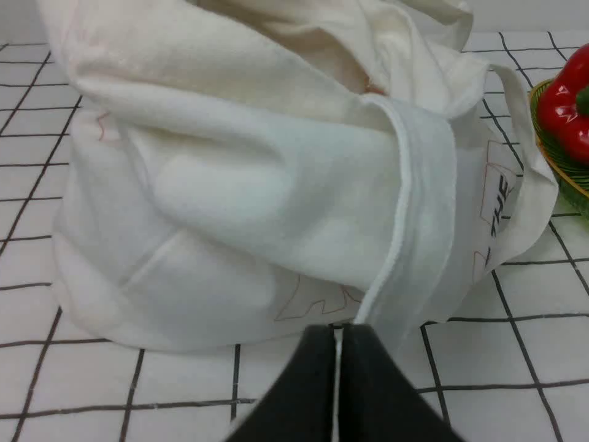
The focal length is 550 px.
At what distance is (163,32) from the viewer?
0.557 ft

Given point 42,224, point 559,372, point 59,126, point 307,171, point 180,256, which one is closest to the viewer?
point 307,171

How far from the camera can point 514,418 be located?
243 mm

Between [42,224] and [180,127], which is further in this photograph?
[42,224]

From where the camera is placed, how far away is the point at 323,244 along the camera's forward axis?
0.179m

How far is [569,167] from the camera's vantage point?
364 millimetres

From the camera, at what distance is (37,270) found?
12.69 inches

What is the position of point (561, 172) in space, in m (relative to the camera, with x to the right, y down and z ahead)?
(0.162, -0.030, 0.330)

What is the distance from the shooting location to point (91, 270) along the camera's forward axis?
25.6cm

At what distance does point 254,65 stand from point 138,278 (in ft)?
0.335

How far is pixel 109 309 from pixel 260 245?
11.3 centimetres

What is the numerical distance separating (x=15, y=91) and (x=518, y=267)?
1.357 feet

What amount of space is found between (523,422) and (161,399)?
16.3 cm

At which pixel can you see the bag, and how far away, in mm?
[226,202], 175 mm

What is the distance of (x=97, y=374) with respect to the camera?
26.9 centimetres

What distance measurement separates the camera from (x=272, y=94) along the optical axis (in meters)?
0.182

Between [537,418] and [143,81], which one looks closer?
[143,81]

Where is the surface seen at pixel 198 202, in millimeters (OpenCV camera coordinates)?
(-30, -6, 178)
